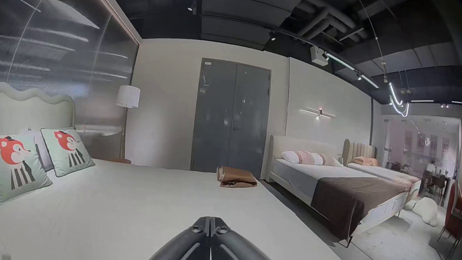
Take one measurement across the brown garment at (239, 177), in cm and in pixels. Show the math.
Real size ~ 28.6 cm
Endpoints: (217, 176), (255, 178)
Apparent size = sqrt((255 - 217)**2 + (178 - 176)**2) = 38 px
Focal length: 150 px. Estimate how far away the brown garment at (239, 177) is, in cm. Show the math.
Depth = focal length * real size / apparent size = 150 * 28.6 / 38 = 112.9 cm
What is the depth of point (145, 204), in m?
0.656
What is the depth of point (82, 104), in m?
1.411
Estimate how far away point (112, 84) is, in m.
2.041
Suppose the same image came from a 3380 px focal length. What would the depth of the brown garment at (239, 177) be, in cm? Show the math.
Depth = focal length * real size / apparent size = 3380 * 28.6 / 38 = 2543.9 cm
